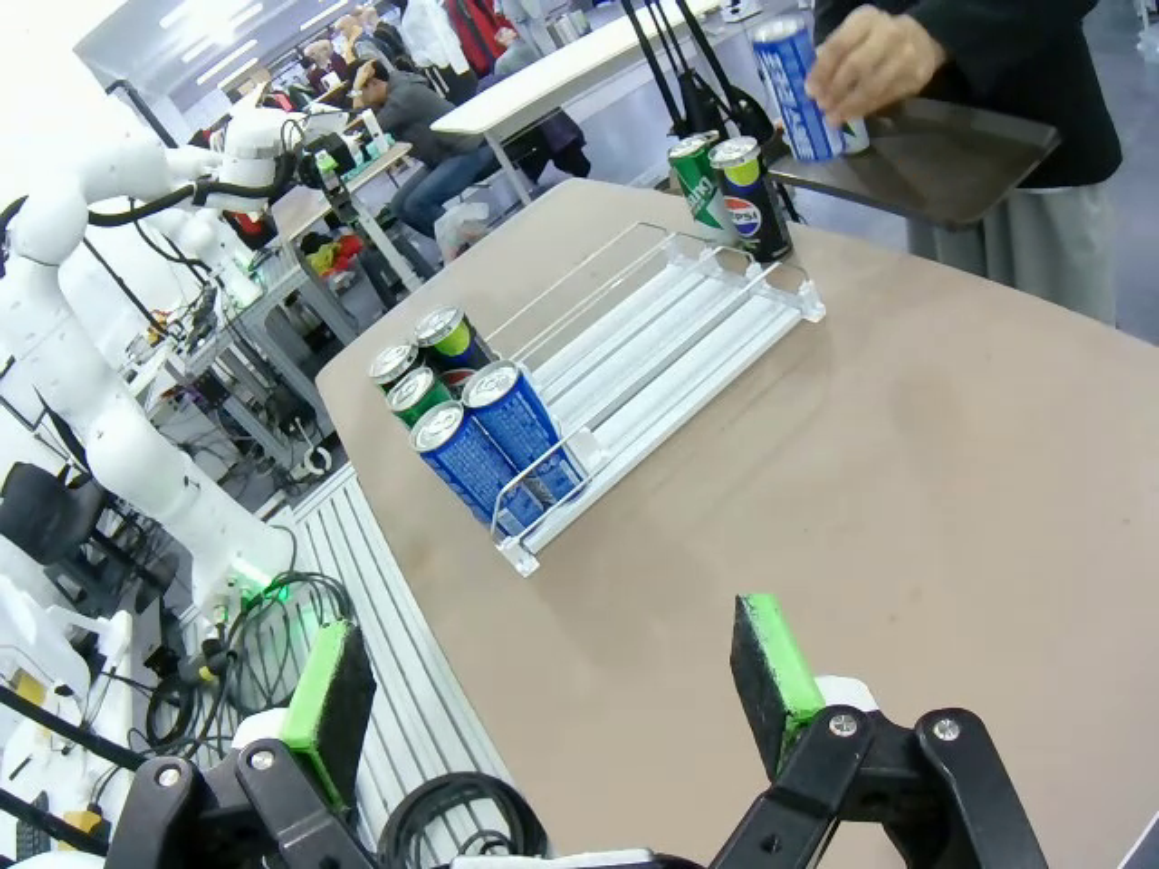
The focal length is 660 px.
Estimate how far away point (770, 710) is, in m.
0.109
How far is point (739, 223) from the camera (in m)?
0.658
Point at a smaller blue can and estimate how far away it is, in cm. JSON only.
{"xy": [448, 439], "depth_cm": 49.1}
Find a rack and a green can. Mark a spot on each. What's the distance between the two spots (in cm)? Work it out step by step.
Rack: at (625, 357), depth ≈ 68.6 cm
Green can: at (421, 390), depth ≈ 55.5 cm
Gap in the image plane ≈ 19.0 cm
Depth gap = 68.6 − 55.5 = 13.1 cm
Total distance = √(gap in the image plane² + depth gap²) = √(19.0² + 13.1²) = 23.1 cm
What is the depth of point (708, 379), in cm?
60.6
